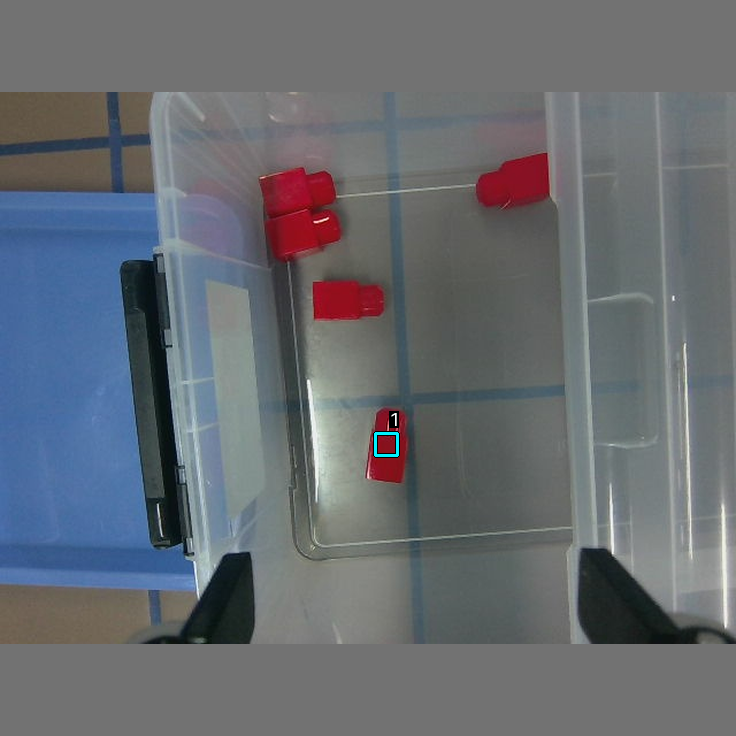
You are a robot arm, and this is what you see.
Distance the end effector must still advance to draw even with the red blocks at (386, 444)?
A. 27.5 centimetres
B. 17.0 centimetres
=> A. 27.5 centimetres
